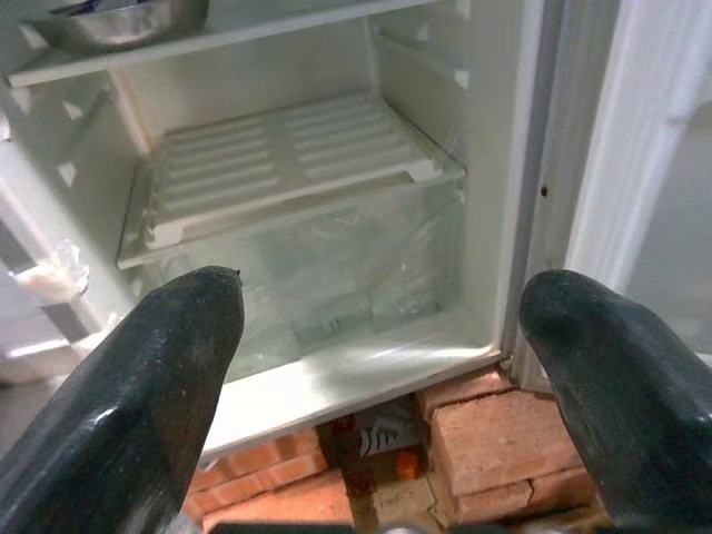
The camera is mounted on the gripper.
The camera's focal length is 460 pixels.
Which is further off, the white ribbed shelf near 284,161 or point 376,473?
point 376,473
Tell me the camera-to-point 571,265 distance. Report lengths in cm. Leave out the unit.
40.2
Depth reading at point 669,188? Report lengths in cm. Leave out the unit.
29.1
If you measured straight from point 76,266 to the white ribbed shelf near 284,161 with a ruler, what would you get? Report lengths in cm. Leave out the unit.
24.2
